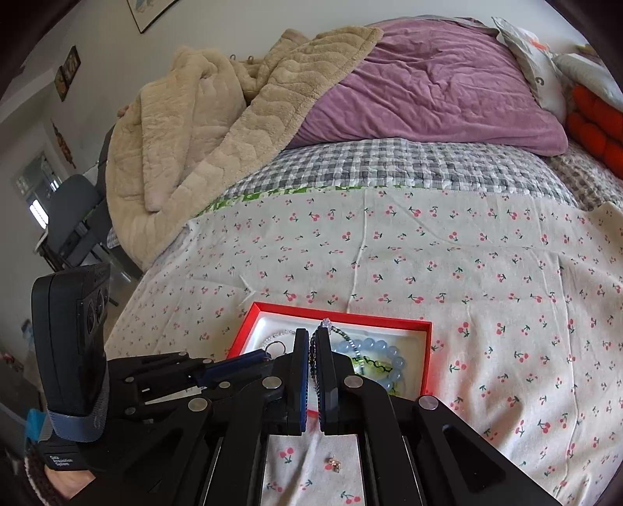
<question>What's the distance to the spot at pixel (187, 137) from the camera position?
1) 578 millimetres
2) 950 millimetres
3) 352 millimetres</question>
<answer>1)</answer>
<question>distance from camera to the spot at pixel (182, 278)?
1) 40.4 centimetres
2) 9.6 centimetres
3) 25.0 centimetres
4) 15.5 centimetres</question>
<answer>1)</answer>
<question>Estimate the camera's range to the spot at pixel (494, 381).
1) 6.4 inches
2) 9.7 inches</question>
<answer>1)</answer>
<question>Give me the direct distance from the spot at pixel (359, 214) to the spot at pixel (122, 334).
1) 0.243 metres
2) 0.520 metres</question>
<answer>2)</answer>
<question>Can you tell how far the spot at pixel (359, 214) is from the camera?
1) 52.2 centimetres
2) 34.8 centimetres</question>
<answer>2)</answer>
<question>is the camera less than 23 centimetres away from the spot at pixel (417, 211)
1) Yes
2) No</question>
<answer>2)</answer>
